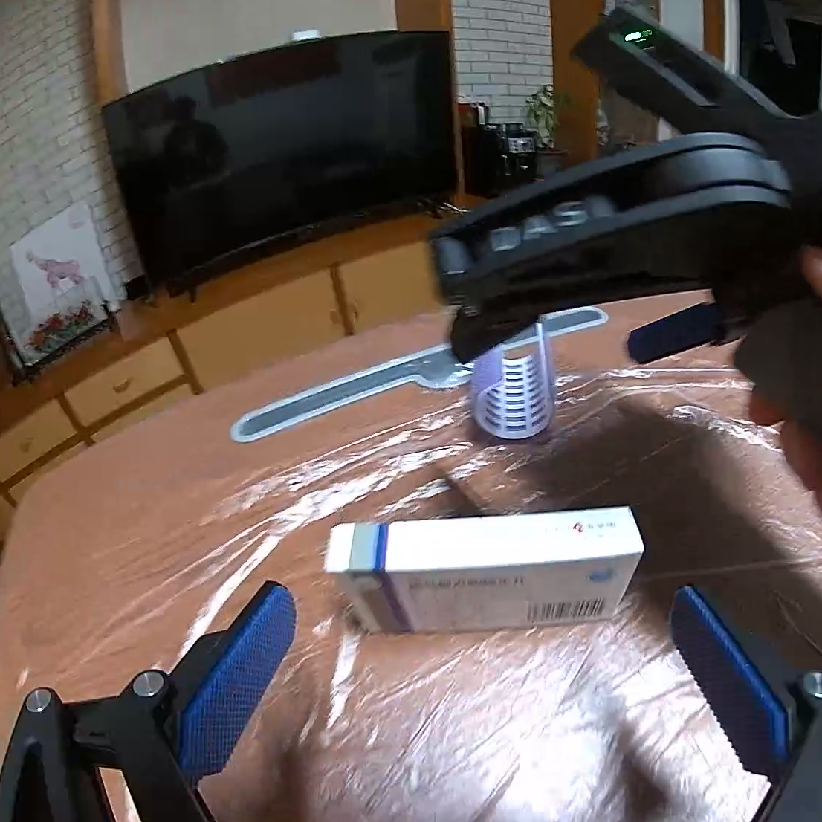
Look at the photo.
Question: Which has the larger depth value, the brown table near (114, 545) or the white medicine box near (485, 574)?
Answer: The brown table

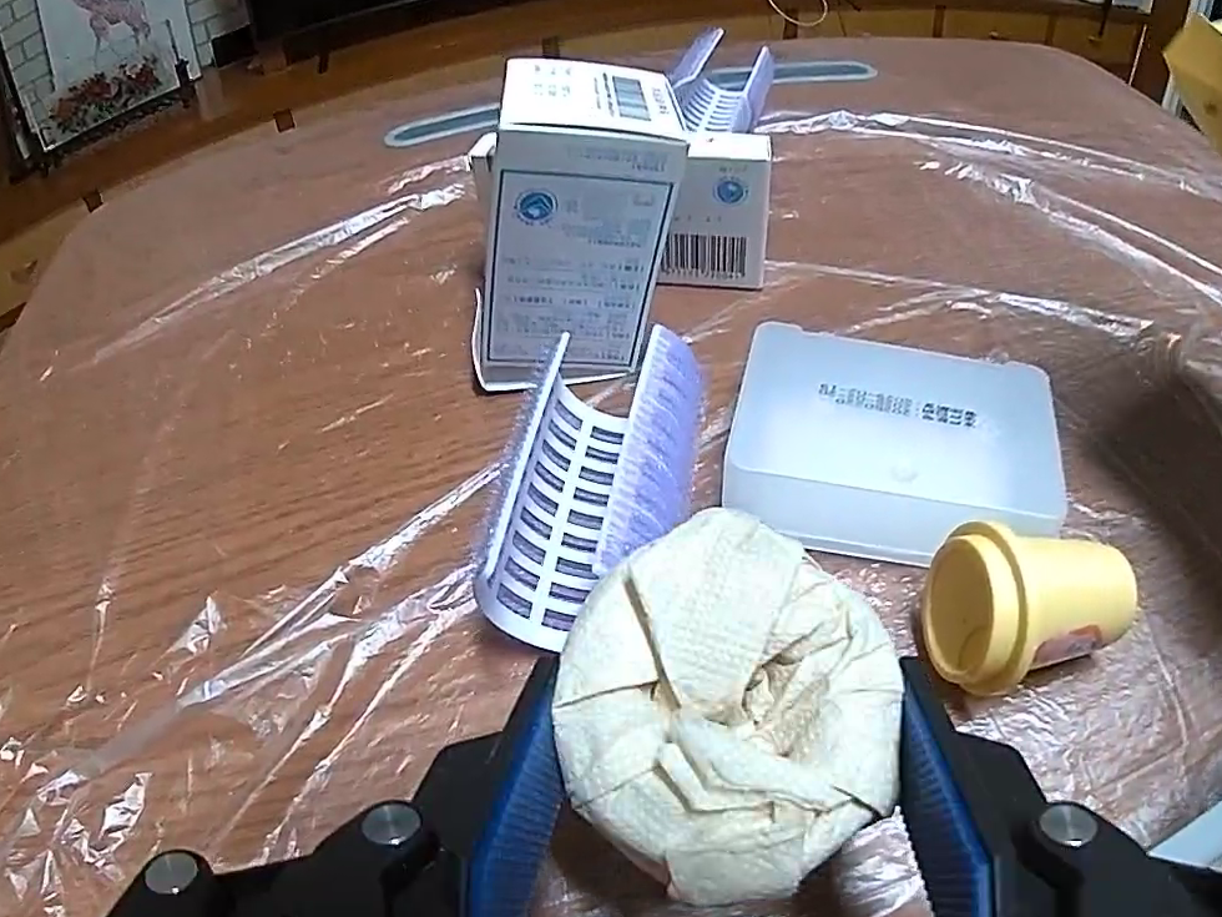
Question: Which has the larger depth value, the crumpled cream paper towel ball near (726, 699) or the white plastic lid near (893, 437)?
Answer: The white plastic lid

